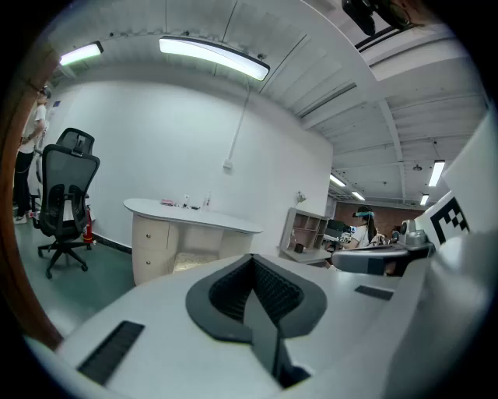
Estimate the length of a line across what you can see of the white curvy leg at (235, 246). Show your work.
True span ≈ 25.1 cm
Edges: (221, 244), (249, 248)
Span in the image = √((249 − 221)² + (248 − 244)²) = 28 px
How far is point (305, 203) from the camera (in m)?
1.82
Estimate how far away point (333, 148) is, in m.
2.21
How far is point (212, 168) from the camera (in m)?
1.27
